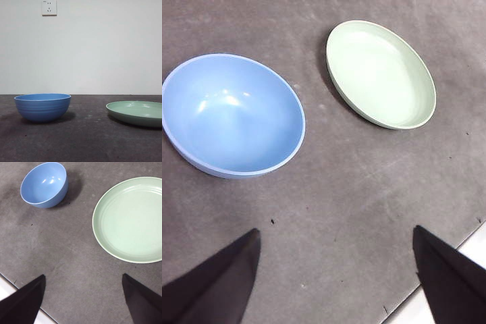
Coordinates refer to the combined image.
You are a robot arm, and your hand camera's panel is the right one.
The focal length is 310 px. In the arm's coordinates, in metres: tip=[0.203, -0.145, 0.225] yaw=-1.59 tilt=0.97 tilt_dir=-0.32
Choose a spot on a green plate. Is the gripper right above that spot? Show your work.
Green plate: at (380, 73)
Where the gripper would land: (250, 302)
Gap right in the picture ≈ 0.156 m
Gap up in the picture ≈ 0.348 m
Picture right, in the arm's axes = (cos(yaw), sin(yaw)) = (cos(-1.59), sin(-1.59)) = (-0.019, -1.000)
Picture up, in the arm's axes = (-sin(yaw), cos(yaw)) = (1.000, -0.019)
Move = gap right × picture right + gap up × picture up = 0.156 × (-0.019, -1.000) + 0.348 × (1.000, -0.019) = (0.345, -0.163) m
Goal = tip + move = (0.203, -0.145) + (0.345, -0.163) = (0.548, -0.308) m
Length of the move = √(0.345² + (-0.163)²) = 0.382 m
Lined up (within 0.02 m)? 0.382 ≥ 0.02, so no
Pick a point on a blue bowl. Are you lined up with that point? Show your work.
Blue bowl: at (231, 114)
Where the gripper would land: (250, 302)
Gap right in the picture ≈ -0.052 m
Gap up in the picture ≈ 0.184 m
Picture right, in the arm's axes = (cos(yaw), sin(yaw)) = (cos(-1.59), sin(-1.59)) = (-0.019, -1.000)
Picture up, in the arm's axes = (-sin(yaw), cos(yaw)) = (1.000, -0.019)
Move = gap right × picture right + gap up × picture up = -0.052 × (-0.019, -1.000) + 0.184 × (1.000, -0.019) = (0.185, 0.049) m
Goal = tip + move = (0.203, -0.145) + (0.185, 0.049) = (0.388, -0.096) m
Length of the move = √(0.185² + 0.049²) = 0.191 m
Lined up (within 0.02 m)? 0.191 ≥ 0.02, so no
